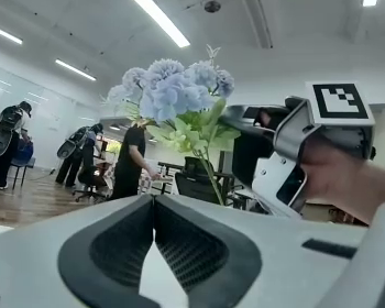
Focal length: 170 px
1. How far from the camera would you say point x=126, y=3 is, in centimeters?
212.3 cm
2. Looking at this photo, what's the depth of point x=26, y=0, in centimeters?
143.1 cm
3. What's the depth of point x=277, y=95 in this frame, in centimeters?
283.2 cm
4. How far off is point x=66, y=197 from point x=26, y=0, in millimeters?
4479 mm
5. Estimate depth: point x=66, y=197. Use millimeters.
2615 mm
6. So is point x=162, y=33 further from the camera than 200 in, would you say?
No
